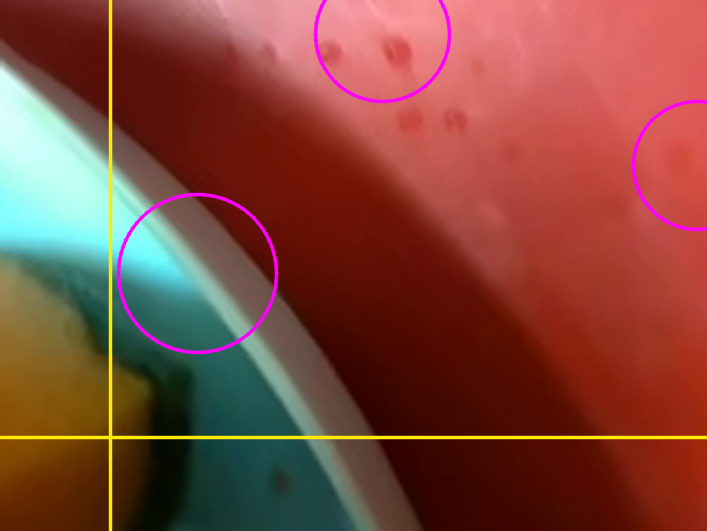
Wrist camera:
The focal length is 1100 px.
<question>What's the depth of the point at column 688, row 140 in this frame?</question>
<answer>8.5 centimeters</answer>
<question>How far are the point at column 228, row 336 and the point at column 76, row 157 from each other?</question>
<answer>2.2 centimeters</answer>
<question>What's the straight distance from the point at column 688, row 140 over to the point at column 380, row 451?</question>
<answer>3.7 centimeters</answer>
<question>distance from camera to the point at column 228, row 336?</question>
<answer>10.4 centimeters</answer>
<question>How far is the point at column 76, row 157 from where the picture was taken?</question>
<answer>10.7 centimeters</answer>
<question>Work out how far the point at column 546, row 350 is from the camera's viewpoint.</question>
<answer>9.5 centimeters</answer>
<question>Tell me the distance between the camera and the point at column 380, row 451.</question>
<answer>9.7 centimeters</answer>
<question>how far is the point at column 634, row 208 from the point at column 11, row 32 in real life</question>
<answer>6.3 centimeters</answer>
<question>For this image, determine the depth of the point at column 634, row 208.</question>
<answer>8.9 centimeters</answer>
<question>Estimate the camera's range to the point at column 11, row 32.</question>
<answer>11.3 centimeters</answer>
